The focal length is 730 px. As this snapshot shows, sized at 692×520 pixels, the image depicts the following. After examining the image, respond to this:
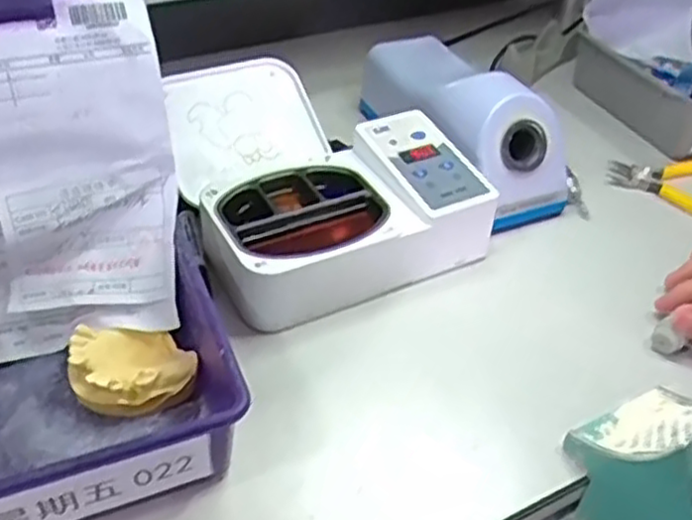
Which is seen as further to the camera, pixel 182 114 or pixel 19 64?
pixel 182 114

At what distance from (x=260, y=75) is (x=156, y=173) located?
176 mm

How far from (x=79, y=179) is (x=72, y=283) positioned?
0.06 meters

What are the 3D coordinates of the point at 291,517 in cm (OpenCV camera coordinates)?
(-3.1, 14.5, 41.2)

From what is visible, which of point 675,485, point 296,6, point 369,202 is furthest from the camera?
point 296,6

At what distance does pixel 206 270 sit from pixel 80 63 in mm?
172

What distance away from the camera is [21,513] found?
338 millimetres

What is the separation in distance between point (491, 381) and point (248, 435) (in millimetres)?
189

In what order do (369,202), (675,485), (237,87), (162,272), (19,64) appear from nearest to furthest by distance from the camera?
(675,485) < (19,64) < (162,272) < (369,202) < (237,87)

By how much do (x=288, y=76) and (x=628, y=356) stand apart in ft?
1.11

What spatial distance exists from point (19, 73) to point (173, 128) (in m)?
0.16

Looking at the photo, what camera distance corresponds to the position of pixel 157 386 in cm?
41.3

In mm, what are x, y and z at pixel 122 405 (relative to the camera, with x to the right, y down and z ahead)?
(-126, 82, 410)

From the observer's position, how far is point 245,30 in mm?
1326

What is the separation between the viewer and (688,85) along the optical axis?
2.530 feet

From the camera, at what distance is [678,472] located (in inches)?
13.41

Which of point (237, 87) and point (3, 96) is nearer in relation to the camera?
point (3, 96)

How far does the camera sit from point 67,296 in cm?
44.1

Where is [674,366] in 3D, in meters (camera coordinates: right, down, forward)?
(0.216, 0.070, 0.478)

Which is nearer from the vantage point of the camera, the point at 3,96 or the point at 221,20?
the point at 3,96

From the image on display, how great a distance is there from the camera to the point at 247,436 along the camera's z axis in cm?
40.9

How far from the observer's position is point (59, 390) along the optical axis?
42.6 cm

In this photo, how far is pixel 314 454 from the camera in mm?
430
